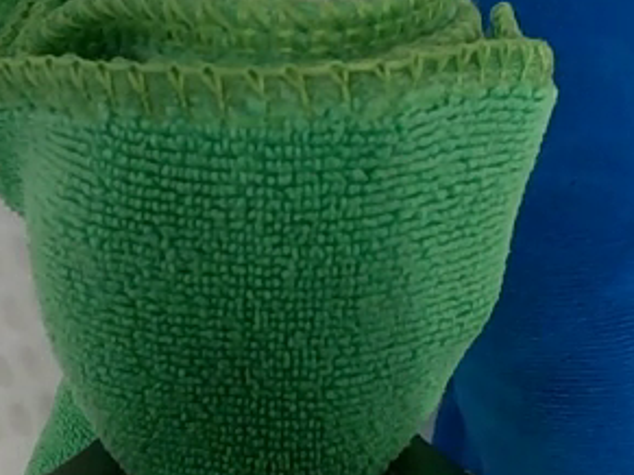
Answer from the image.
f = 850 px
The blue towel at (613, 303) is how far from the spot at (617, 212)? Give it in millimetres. Looks like 18 mm.
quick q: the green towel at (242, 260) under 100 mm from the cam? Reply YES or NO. YES
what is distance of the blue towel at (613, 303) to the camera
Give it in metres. It's roughly 0.170 m from the lens.
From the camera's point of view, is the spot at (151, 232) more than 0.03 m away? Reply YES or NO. YES
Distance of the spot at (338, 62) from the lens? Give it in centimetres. 7.6 cm, roughly.
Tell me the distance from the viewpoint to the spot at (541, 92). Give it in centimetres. Somewhere near 8.7 cm.
